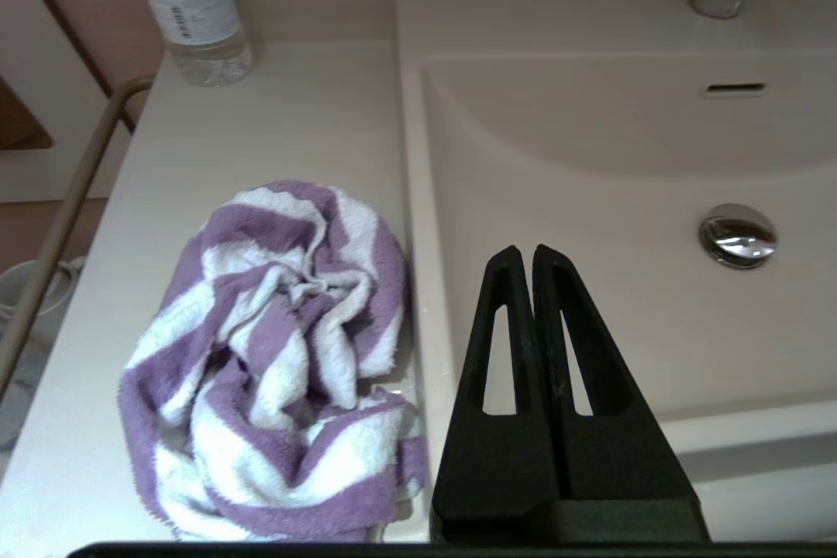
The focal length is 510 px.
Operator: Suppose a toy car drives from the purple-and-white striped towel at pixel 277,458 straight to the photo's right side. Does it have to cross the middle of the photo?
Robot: Yes.
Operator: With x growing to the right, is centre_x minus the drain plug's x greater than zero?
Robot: No.
